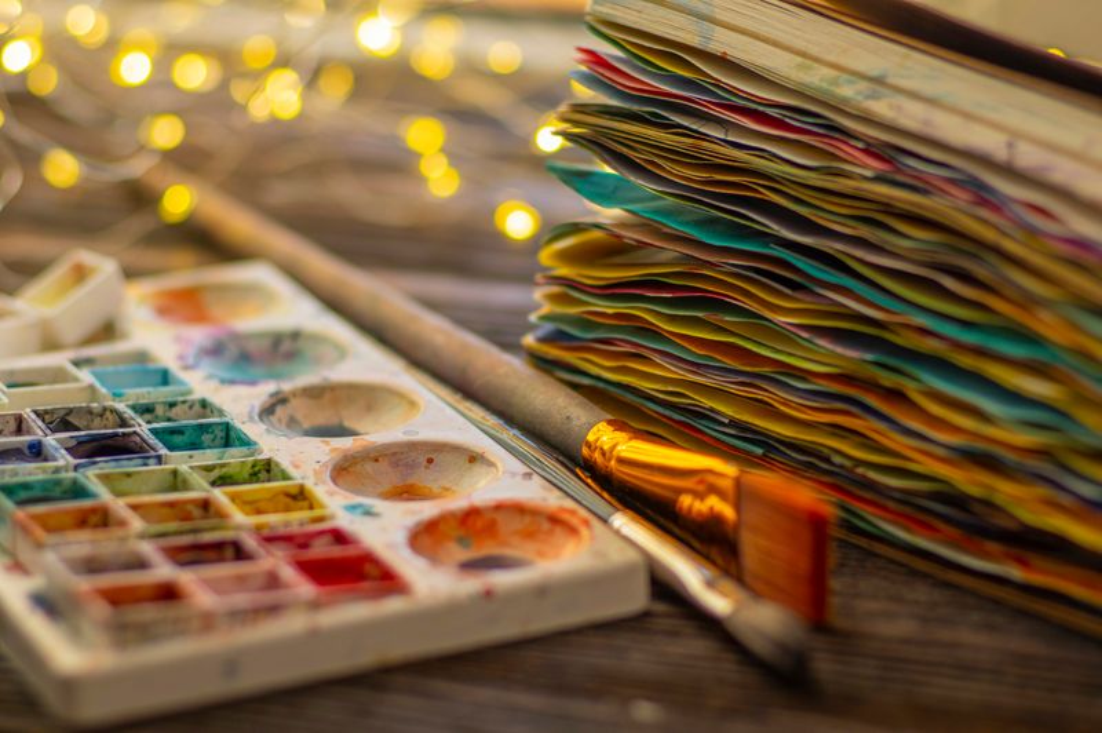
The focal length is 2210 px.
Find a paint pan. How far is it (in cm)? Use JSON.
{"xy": [500, 536], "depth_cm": 37.4}
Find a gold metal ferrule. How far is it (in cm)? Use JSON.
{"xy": [668, 485], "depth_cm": 37.5}
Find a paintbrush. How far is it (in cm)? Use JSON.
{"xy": [573, 427], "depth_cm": 40.6}
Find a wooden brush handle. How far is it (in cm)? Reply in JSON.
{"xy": [396, 318], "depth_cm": 48.5}
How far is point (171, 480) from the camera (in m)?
0.377
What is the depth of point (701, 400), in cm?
39.8
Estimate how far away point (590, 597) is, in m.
0.352
